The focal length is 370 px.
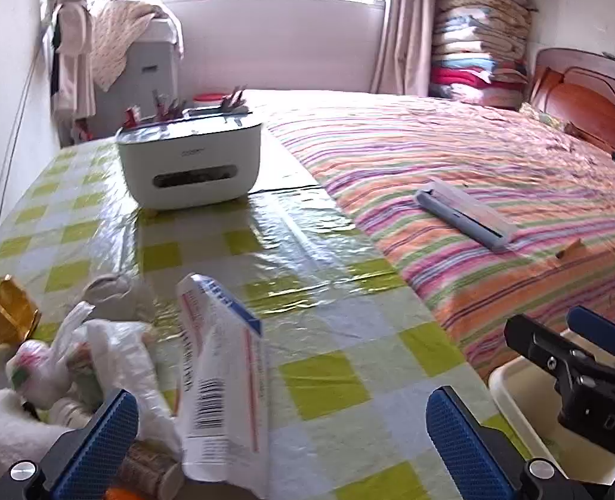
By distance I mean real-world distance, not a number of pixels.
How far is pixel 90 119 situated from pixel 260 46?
133.8 cm

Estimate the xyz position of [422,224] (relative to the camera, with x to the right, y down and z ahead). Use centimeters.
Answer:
(15.8, -3.8, 48.8)

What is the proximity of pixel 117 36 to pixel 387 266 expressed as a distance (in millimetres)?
1941

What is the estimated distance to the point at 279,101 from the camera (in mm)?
1220

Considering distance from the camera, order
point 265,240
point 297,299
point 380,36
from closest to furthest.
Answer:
1. point 297,299
2. point 265,240
3. point 380,36

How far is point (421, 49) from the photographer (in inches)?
96.63

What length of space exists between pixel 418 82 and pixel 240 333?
2840 mm

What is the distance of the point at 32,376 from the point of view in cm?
18.9

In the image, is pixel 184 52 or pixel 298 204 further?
pixel 184 52

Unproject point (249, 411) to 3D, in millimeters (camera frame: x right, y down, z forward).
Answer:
(-35, 99, 208)

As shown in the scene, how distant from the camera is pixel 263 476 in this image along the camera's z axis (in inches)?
7.42

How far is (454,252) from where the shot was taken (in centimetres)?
43.4

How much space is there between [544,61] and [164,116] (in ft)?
8.793

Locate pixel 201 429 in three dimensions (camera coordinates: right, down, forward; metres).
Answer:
(-0.057, 0.097, 0.176)

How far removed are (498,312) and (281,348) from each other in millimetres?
262

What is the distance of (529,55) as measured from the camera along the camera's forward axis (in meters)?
2.123

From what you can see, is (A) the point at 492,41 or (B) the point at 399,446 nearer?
(B) the point at 399,446

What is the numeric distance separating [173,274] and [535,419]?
399 millimetres

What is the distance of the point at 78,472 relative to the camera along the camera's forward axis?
6.3 cm

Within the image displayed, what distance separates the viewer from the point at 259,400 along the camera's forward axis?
0.760ft

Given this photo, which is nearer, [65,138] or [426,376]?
[426,376]

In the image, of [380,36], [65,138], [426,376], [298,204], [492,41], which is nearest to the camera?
[426,376]

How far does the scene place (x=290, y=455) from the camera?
215mm
